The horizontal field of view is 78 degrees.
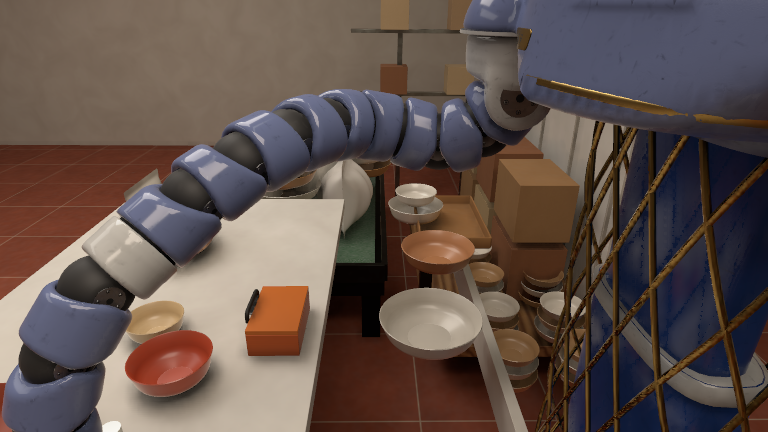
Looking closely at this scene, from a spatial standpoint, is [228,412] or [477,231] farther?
[477,231]

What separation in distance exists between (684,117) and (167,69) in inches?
245.02

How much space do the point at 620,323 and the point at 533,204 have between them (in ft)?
5.32

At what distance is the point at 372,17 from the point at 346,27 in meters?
0.32

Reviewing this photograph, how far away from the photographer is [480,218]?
6.601 feet

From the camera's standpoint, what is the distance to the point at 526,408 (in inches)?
83.59

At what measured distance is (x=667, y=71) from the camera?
370mm

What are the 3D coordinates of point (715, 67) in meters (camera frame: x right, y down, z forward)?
(0.236, -0.106, 0.336)

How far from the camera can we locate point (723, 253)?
1.841 ft

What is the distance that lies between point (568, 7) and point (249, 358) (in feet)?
3.72

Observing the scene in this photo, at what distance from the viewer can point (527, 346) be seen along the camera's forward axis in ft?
6.28

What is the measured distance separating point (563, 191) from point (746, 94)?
1985mm

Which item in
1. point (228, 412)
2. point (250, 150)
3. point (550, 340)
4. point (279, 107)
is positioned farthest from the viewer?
point (550, 340)

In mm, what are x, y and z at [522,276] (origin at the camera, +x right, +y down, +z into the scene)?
(706, 308, 2403)

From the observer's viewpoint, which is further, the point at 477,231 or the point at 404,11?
the point at 404,11

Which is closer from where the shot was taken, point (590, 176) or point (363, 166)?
point (590, 176)

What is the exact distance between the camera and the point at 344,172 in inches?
103.96

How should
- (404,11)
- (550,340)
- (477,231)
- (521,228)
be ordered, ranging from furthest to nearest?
(404,11) → (521,228) → (550,340) → (477,231)

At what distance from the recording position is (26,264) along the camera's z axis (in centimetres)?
325.8

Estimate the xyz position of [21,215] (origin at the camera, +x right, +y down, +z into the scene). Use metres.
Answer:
(-3.081, -0.004, 4.008)

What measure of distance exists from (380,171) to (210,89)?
3.67 meters

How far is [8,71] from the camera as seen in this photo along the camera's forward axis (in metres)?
5.63

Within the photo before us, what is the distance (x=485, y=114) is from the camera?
75.0cm
